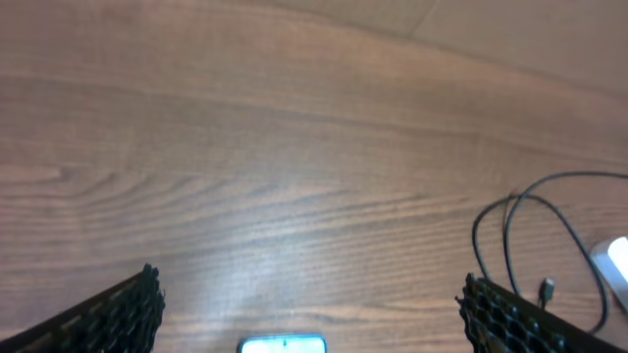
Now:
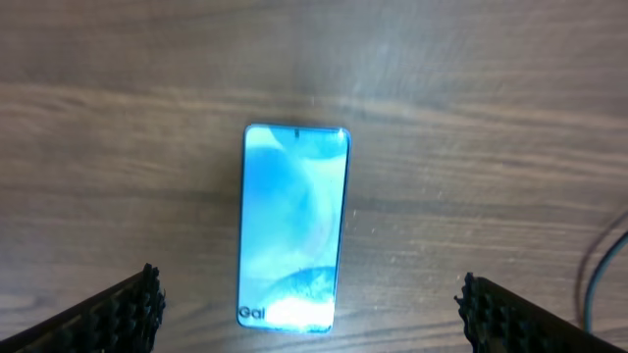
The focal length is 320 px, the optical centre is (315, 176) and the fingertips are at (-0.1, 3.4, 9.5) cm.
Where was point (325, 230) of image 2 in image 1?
out of view
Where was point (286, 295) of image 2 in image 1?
out of view
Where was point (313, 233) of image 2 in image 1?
out of view
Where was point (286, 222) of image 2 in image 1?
out of view
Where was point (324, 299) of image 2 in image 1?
out of view
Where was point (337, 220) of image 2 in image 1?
out of view
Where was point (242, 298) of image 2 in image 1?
out of view
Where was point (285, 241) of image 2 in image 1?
out of view
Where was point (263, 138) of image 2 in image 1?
[258, 349]
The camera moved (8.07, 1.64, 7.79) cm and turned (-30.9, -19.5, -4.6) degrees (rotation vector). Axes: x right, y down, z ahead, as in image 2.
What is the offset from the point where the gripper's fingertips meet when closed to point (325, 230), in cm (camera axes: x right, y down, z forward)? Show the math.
In image 1: out of view, so can't triangulate
Depth ≈ 23.1 cm
Right of the camera = (x − centre x) × depth / focal length = (325 − 315) × 23.1 / 320 = 0.7 cm
Down from the camera = (y − centre y) × depth / focal length = (230 − 176) × 23.1 / 320 = 3.9 cm
From the fingertips = (right, down, depth) − fingertips = (0.7, 3.9, 23.1) − (-0.1, 3.4, 9.5) = (0.8, 0.5, 13.6) cm
Between the fingers? no
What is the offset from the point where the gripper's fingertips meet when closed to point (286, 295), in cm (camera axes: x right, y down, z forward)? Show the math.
In image 1: out of view, so can't triangulate
Depth ≈ 24.0 cm
Right of the camera = (x − centre x) × depth / focal length = (286 − 315) × 24.0 / 320 = -2.2 cm
Down from the camera = (y − centre y) × depth / focal length = (295 − 176) × 24.0 / 320 = 8.9 cm
From the fingertips = (right, down, depth) − fingertips = (-2.2, 8.9, 24.0) − (-0.1, 3.4, 9.5) = (-2.1, 5.5, 14.5) cm
Between the fingers? no
